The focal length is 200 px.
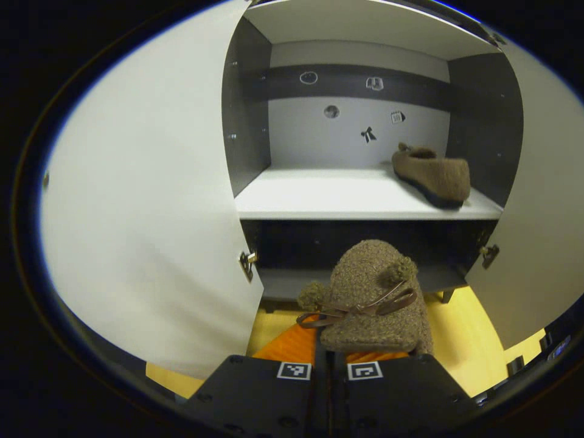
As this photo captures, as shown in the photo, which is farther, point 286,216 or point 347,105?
point 347,105

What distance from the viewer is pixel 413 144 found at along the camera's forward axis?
0.408 m

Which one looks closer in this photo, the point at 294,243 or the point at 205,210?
the point at 205,210

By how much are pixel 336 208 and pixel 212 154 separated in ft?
0.575

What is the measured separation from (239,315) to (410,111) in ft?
2.038

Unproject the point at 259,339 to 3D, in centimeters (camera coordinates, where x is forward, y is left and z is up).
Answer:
(36.2, 9.0, -30.6)

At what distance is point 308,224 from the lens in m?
0.540

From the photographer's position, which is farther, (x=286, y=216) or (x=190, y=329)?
(x=286, y=216)

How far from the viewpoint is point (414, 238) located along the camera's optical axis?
1.401 ft

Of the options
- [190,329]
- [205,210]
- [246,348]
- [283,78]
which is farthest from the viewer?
[283,78]

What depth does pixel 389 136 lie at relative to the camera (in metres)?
0.413

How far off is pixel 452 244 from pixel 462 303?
197 millimetres

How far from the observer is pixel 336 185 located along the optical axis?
333 millimetres

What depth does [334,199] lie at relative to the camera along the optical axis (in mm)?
276

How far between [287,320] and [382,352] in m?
0.383

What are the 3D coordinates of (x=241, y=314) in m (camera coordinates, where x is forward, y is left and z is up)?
(0.260, 0.084, -0.164)

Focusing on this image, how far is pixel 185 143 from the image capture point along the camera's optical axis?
0.505 feet

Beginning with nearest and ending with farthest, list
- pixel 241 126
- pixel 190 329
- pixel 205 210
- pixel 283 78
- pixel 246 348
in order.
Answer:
pixel 190 329
pixel 205 210
pixel 246 348
pixel 241 126
pixel 283 78

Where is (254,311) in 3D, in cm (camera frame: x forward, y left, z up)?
(30.7, 7.4, -18.4)

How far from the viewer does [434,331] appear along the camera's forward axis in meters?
0.279

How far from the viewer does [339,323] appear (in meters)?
0.098

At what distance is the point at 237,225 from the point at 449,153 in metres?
0.550

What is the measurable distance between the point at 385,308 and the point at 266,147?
46.6 cm
